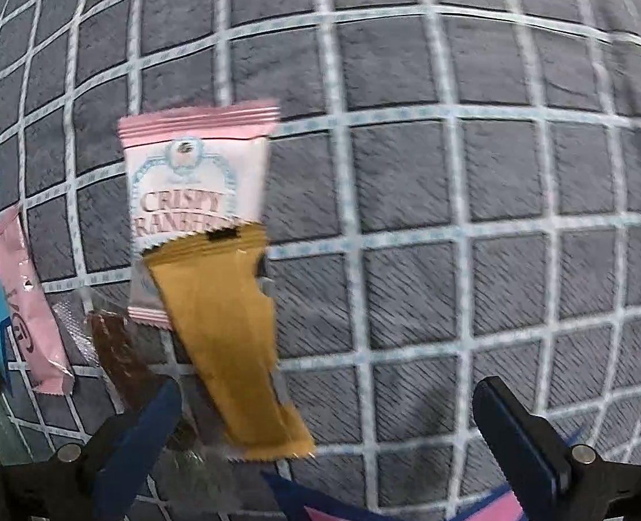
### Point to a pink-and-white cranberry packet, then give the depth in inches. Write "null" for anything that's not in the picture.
[196, 194], 4.0in

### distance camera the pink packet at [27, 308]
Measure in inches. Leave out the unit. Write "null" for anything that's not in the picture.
4.4

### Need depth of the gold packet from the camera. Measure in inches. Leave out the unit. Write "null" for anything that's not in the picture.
4.1

